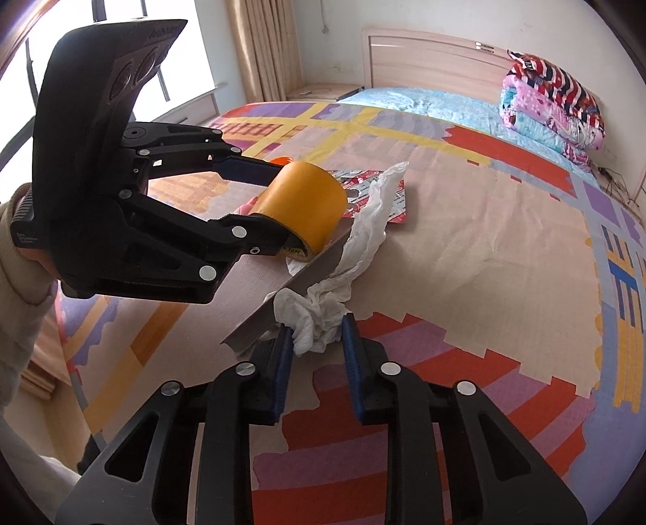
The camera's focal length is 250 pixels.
- distance camera the spot at pixel <481, 287>
[centimetres]
- 12.9 cm.
- camera to the spot at pixel <339, 97> distance pls
[centimetres]
- 142.3 cm.
- Which is the more distant of the spot at pixel <382, 307> and the spot at pixel <145, 276>?
- The spot at pixel <382, 307>.
- how far away is the spot at pixel <299, 402> from the camera in this shot
[centimetres]
- 10.8 cm.
- Is the gap between the camera and the spot at pixel <183, 365> smaller than 6 cm? (Y/N)
- N.
- What's the depth of the spot at pixel <256, 328> in this frame, in centimetres?
- 12.4 cm.
